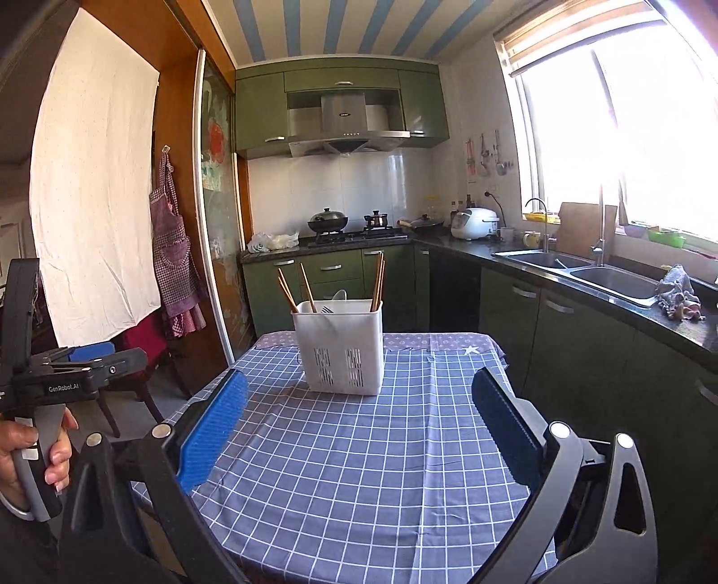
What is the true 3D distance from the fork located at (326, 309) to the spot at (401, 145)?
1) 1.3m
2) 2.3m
2) 2.3m

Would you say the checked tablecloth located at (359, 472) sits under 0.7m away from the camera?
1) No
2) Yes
2) Yes

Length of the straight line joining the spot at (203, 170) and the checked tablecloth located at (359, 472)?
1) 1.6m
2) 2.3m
1) 1.6m

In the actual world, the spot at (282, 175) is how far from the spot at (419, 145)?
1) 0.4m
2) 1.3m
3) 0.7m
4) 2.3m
2) 1.3m

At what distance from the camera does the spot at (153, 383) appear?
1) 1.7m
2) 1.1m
1) 1.7m

